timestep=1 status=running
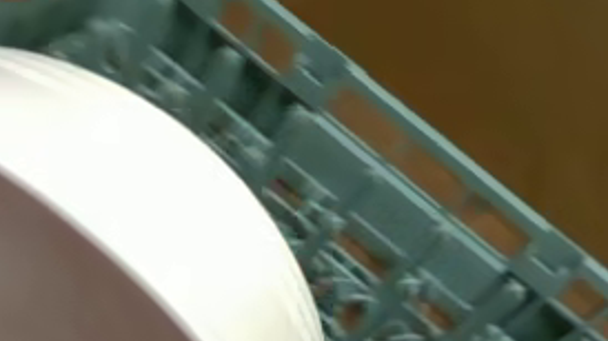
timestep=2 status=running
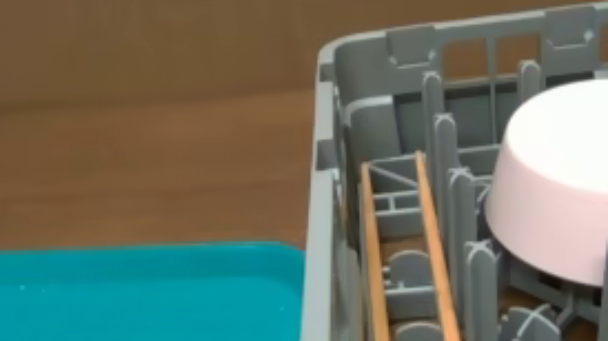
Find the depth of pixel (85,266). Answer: Roughly 0.432 meters.
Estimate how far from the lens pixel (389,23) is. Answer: Roughly 0.592 meters.
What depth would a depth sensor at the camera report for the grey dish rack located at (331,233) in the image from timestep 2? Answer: Roughly 0.261 meters.
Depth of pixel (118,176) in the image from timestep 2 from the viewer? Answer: Roughly 0.546 meters.
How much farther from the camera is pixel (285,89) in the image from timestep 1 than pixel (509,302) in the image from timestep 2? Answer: 0.135 meters.
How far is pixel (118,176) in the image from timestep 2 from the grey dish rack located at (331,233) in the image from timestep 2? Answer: Roughly 0.322 meters.
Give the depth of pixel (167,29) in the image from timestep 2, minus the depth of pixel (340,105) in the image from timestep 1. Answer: 0.163 meters.
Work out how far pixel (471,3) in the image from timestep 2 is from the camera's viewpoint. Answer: Roughly 0.572 meters.
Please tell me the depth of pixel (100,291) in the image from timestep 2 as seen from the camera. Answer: Roughly 0.421 meters.
